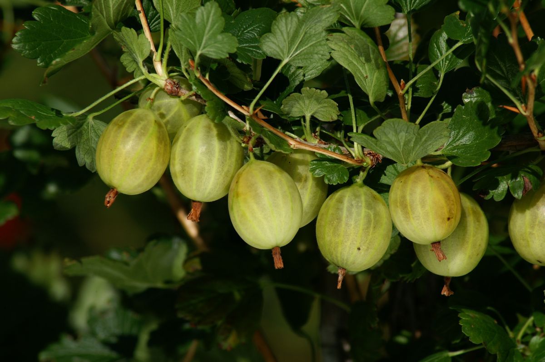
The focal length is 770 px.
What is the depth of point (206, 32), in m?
0.173
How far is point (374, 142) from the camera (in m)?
0.177
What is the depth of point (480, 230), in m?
0.193
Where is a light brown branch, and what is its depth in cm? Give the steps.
Location: (274, 130)
Edge pixels: (189, 63), (362, 165)
Apparent size = sqrt((362 - 189)^2 + (165 - 63)^2) = 201 px
True size: about 4.8 cm
Depth = focal length * true size / apparent size = 770 * 4.8 / 201 = 18.4 cm
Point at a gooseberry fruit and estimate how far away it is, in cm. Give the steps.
Location: (265, 206)
Edge pixels: (252, 158), (280, 267)
Apparent size = sqrt((280 - 252)^2 + (267 - 158)^2) = 113 px
True size: about 2.6 cm
Depth = focal length * true size / apparent size = 770 * 2.6 / 113 = 17.7 cm
